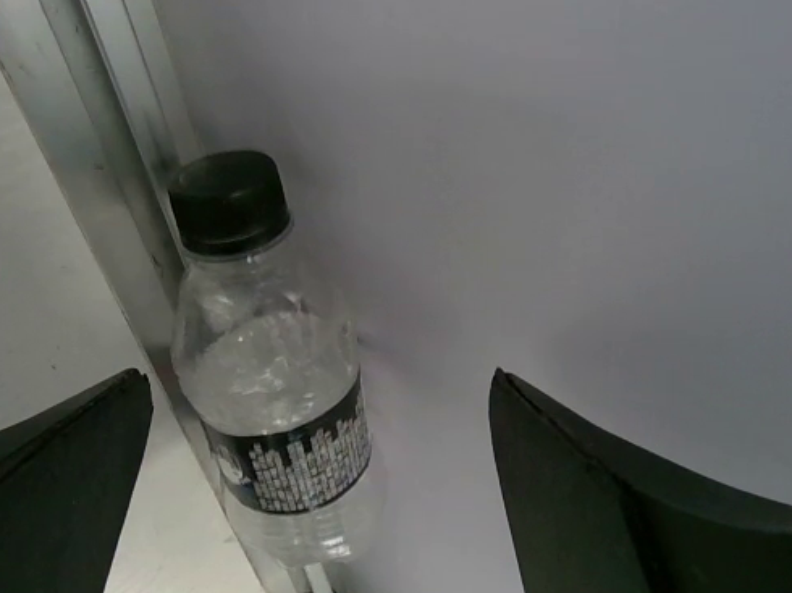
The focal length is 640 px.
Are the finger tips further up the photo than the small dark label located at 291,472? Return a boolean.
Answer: True
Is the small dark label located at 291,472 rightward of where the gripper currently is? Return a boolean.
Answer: False
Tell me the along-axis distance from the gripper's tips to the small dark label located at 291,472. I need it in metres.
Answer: 0.006
